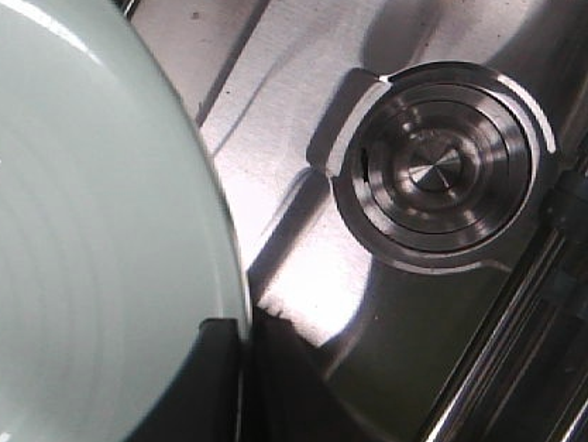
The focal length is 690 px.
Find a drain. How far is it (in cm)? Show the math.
Location: (442, 160)
Endpoints: (386, 261), (494, 74)
Size in pixels = √((494 - 386)² + (261 - 74)²) = 216 px
Physical size ≈ 13.7 cm
Distance = focal length · physical size / size in pixels = 690 · 13.7 / 216 = 43.8 cm
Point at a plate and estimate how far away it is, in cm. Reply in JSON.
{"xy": [16, 245], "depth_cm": 15.4}
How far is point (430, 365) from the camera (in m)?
0.43
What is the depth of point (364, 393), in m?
0.43
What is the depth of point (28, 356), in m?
0.15
